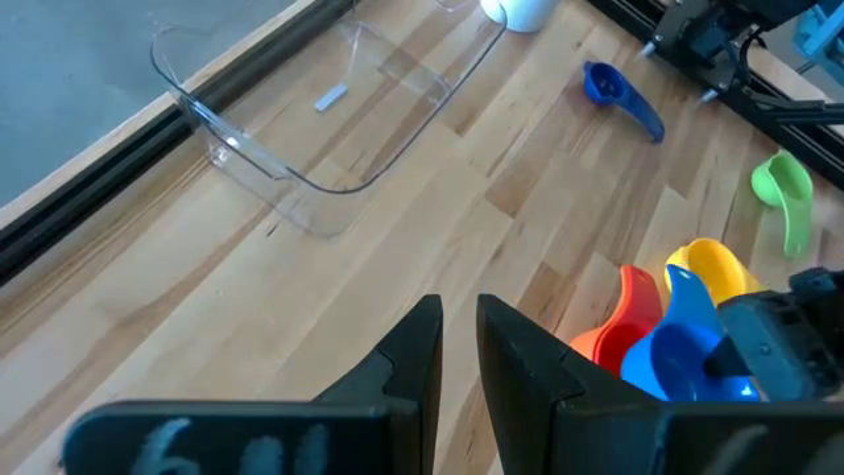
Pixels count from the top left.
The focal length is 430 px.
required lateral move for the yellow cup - right
